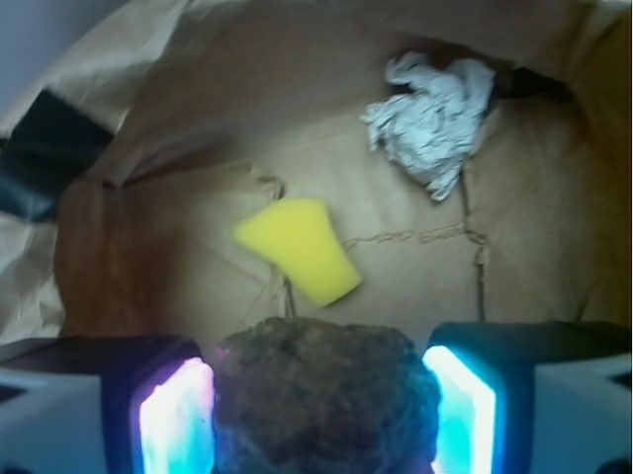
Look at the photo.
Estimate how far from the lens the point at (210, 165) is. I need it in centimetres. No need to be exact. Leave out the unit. 18
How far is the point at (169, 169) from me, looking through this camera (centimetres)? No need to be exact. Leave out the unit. 19
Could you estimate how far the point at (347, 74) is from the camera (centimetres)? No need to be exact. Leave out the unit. 17
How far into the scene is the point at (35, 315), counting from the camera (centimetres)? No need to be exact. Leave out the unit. 9
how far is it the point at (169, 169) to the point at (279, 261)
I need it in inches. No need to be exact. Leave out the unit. 4
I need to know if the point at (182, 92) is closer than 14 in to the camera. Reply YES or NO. YES.
